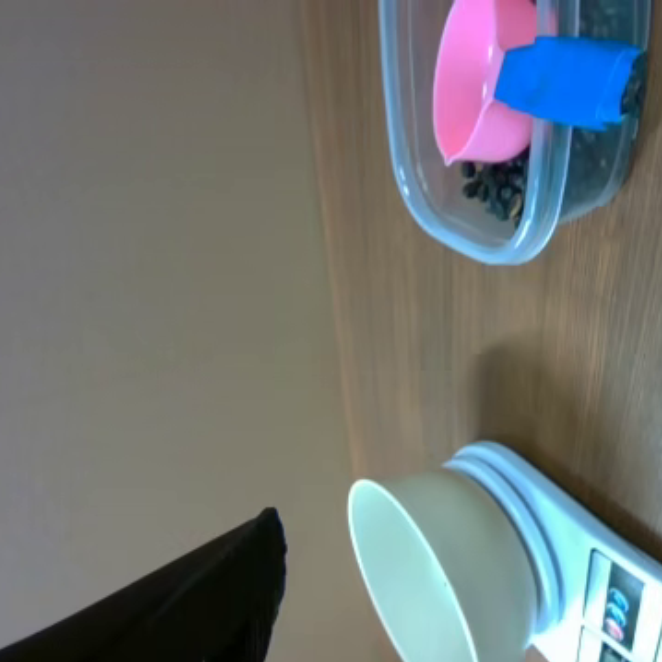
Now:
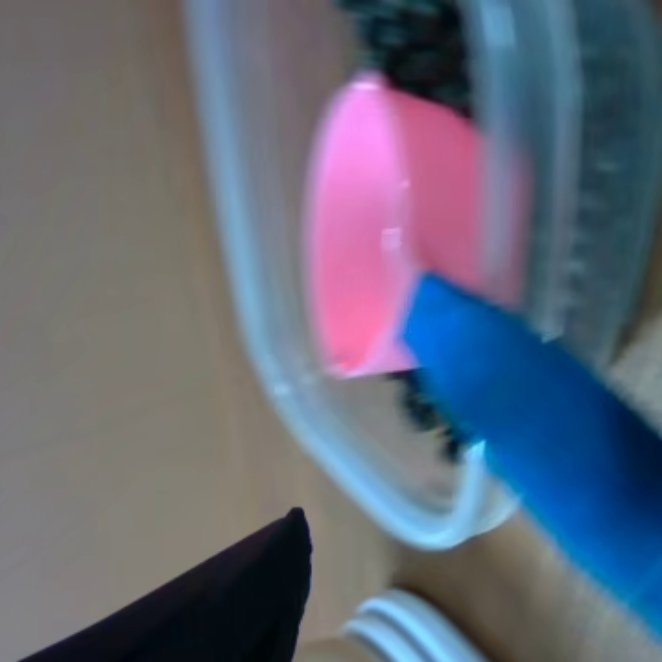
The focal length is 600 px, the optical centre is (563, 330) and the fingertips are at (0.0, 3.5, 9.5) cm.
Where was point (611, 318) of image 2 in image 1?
[621, 126]
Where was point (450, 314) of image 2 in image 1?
[526, 55]
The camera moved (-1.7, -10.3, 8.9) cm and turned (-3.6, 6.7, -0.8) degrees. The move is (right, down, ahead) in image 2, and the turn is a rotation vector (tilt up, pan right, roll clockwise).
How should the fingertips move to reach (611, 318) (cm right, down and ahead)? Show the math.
Same point in image 1: (621, 126)
Lens distortion: small
Without the rotation = (621, 126) rotated by (3.6, -6.7, 0.8) degrees = (554, 84)
Disparity in y = 84 − 318 = -234 px
Pixels from centre = 84 − 330 = -246 px
Depth = (focal length × move down − pixels from centre × move ahead) / disparity = (600 × (-10.3) − (-246) × 8.9) / (-234) = (-6180 − (-2189.4)) / (-234) = -3990.6 / (-234) = 17.1 cm
Right of the camera = (x − centre x) × depth / focal length = (611 − 563) × 17.1 / 600 = 1.4 cm
Down from the camera = (y − centre y) × depth / focal length = (318 − 330) × 17.1 / 600 = -0.3 cm
Offset = (right, down, depth) − fingertips = (1.4, -0.3, 17.1) − (0.0, 3.5, 9.5) = (1.4, -3.8, 7.6) cm
Between the fingers? no
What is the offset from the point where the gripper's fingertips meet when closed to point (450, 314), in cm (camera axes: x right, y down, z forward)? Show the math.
Same point in image 1: (526, 55)
Lens distortion: small
Without the rotation = (526, 55) rotated by (3.6, -6.7, 0.8) degrees = (457, 3)
Disparity in y = 3 − 314 = -311 px
Pixels from centre = 3 − 330 = -327 px
Depth = (focal length × move down − pixels from centre × move ahead) / disparity = (600 × (-10.3) − (-327) × 8.9) / (-311) = (-6180 − (-2910.3)) / (-311) = -3269.7 / (-311) = 10.5 cm
Right of the camera = (x − centre x) × depth / focal length = (450 − 563) × 10.5 / 600 = -2.0 cm
Down from the camera = (y − centre y) × depth / focal length = (314 − 330) × 10.5 / 600 = -0.3 cm
Offset = (right, down, depth) − fingertips = (-2.0, -0.3, 10.5) − (0.0, 3.5, 9.5) = (-2.0, -3.8, 1.0) cm
Between the fingers? no
